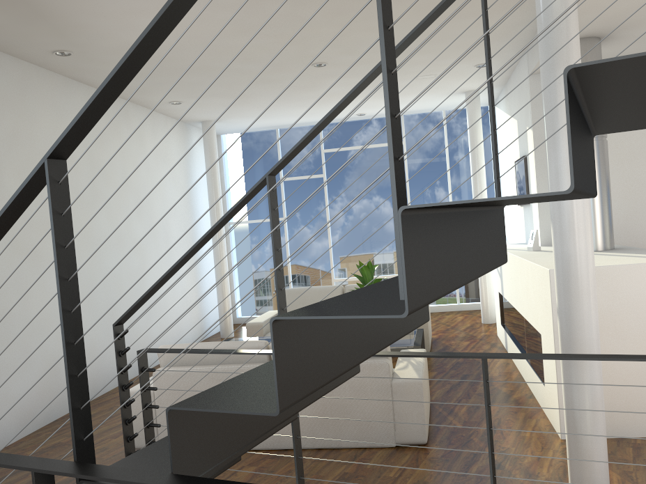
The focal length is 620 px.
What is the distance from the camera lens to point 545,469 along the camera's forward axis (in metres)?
2.70

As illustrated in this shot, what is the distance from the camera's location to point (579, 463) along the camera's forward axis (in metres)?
2.35

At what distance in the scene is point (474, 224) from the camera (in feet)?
4.60

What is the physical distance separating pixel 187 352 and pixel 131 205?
3.47 metres

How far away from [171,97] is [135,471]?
4787 mm

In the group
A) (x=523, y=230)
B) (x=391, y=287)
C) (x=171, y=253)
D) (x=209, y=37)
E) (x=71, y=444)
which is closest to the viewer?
(x=391, y=287)

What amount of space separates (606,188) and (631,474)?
196 cm

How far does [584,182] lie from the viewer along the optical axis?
42.2 inches

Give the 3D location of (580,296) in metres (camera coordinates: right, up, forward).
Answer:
(0.97, -0.20, 2.31)

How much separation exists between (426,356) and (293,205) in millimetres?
5894

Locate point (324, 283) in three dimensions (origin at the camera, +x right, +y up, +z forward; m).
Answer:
(0.02, -0.51, 7.72)

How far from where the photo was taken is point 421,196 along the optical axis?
7.48 m

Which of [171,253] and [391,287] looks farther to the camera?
[171,253]

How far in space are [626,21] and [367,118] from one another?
407 cm

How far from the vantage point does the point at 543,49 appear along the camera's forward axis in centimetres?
233

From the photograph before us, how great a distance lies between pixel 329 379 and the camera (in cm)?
123

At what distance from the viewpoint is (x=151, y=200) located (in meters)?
5.84

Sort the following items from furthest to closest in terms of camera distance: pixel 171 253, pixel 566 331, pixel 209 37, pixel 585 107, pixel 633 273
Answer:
pixel 171 253
pixel 209 37
pixel 633 273
pixel 566 331
pixel 585 107

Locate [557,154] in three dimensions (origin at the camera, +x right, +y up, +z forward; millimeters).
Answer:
(882, 328, 2320)

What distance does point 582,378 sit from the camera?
232cm

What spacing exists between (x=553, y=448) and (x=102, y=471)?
7.76 feet

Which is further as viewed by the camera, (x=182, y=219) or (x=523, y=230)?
(x=182, y=219)

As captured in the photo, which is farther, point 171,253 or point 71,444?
point 171,253
